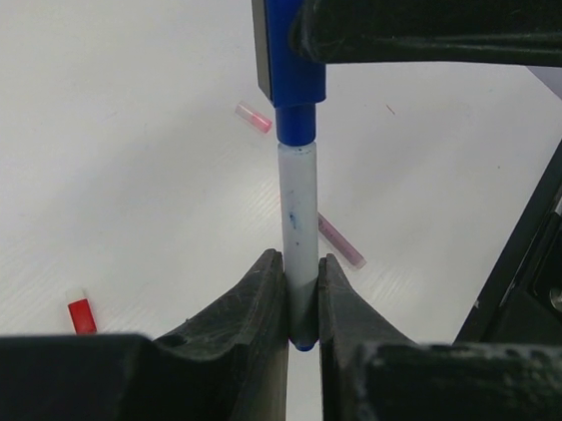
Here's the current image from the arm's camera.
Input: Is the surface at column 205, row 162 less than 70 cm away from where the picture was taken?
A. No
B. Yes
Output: B
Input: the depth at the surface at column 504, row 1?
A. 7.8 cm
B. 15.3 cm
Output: A
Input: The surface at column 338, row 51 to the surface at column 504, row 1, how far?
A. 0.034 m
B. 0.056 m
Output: A
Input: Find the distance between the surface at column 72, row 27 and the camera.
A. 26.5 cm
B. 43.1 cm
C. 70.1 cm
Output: B
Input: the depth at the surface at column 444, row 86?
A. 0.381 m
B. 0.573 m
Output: B
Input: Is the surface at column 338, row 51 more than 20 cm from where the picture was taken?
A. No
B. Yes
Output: A
